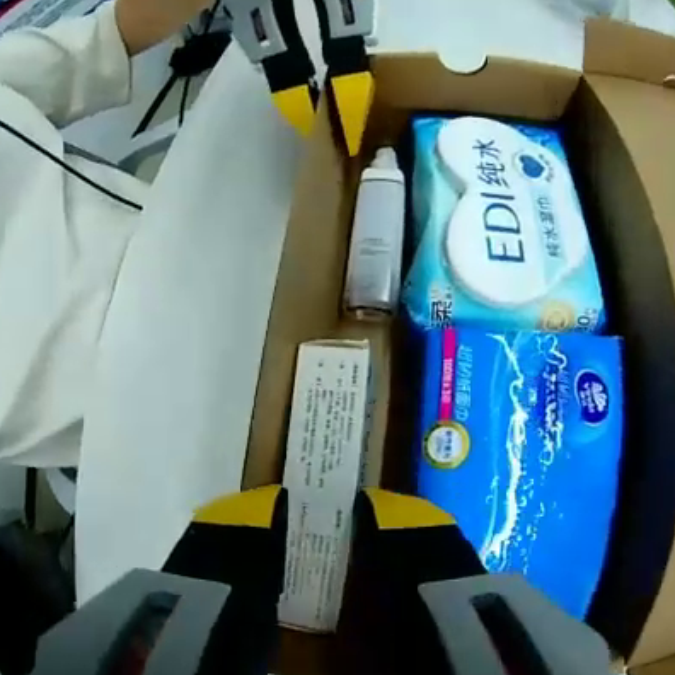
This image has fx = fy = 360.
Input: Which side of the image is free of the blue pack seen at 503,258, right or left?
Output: left
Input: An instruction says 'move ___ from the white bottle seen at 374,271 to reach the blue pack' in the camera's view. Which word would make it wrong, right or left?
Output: left
